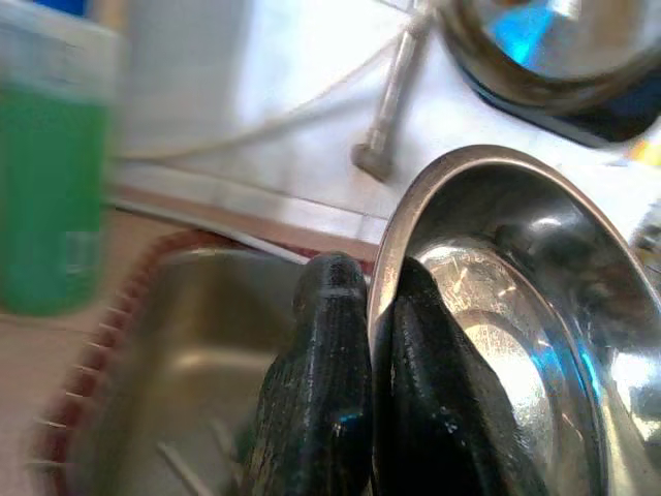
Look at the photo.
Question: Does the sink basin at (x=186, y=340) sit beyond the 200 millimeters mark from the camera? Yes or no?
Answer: yes

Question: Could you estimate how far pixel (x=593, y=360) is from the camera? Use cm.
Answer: about 17.2 centimeters

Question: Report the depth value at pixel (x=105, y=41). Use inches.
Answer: about 9.0 inches

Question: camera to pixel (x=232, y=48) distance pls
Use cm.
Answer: about 44.1 centimeters

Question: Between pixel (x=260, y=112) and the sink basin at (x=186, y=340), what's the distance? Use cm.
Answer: about 26.3 centimeters

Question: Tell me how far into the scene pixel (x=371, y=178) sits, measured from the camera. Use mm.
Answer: about 527 millimeters

